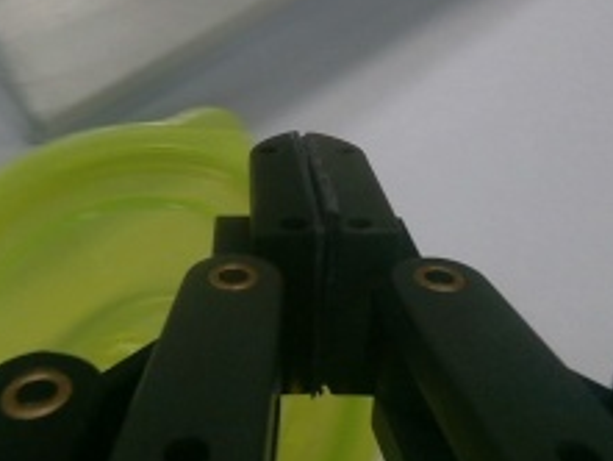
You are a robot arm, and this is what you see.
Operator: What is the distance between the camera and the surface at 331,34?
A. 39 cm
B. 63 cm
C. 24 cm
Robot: C
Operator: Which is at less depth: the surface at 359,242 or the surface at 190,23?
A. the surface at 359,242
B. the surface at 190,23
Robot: A
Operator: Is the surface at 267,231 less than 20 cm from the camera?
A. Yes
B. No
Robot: A
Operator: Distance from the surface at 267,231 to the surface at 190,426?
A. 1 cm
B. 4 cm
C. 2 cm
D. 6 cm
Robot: B
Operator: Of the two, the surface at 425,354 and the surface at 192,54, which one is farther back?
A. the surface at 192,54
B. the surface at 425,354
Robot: A
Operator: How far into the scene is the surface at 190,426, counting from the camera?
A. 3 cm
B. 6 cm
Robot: B
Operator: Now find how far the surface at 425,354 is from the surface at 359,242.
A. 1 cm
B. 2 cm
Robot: B
